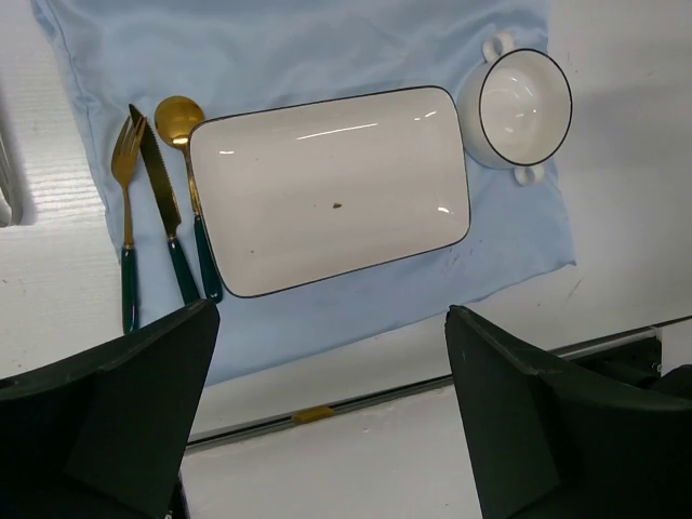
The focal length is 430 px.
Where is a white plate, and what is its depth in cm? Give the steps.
Location: (330, 188)
Edges: (203, 214), (464, 162)
Size in pixels = sqrt((464 - 203)^2 + (214 - 162)^2) = 266 px
Real size ≈ 25.1 cm
Distance from the camera = focal length * real size / size in pixels = 430 * 25.1 / 266 = 40.6 cm
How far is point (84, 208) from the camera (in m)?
0.352
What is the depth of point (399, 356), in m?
0.461
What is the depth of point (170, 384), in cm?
11.3
